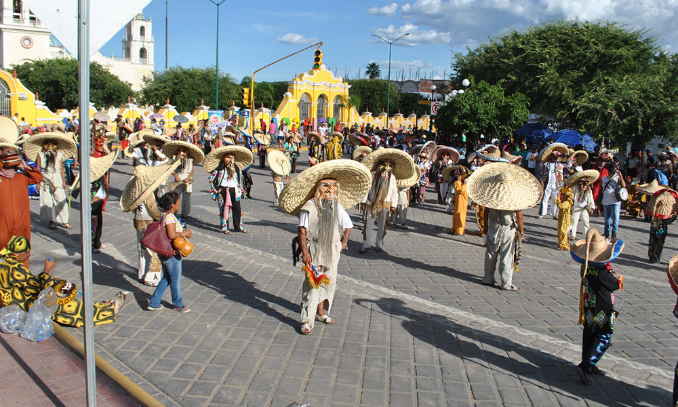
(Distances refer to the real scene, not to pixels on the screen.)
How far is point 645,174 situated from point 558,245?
6.38 metres

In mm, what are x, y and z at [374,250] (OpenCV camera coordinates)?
(657, 869, 10266)

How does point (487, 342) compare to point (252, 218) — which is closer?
point (487, 342)

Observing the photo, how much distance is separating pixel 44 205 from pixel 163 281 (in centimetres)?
624

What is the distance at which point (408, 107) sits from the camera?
75812 millimetres

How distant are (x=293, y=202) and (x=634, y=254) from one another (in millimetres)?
7552

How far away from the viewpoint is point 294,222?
1275 cm

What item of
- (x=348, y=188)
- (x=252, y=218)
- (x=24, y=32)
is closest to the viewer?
(x=348, y=188)

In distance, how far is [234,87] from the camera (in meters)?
64.9

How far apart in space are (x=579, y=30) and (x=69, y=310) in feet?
85.7

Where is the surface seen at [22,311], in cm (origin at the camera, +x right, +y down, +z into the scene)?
(-352, 120, 619)

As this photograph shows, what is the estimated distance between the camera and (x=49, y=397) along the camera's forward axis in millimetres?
4766

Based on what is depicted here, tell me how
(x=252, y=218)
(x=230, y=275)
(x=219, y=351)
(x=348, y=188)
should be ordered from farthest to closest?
(x=252, y=218) > (x=230, y=275) > (x=348, y=188) > (x=219, y=351)

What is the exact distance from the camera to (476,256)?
10148mm

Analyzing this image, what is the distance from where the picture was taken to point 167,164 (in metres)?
8.49

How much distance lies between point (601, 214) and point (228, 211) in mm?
9960

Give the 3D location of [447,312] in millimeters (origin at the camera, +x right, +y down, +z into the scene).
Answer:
(1378, 1387, 7090)

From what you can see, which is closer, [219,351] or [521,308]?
[219,351]

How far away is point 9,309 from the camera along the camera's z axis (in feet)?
20.0

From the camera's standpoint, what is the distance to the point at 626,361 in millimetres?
5695

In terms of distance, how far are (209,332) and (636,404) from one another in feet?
14.0

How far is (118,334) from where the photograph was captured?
6.06 meters

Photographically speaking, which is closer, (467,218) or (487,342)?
(487,342)
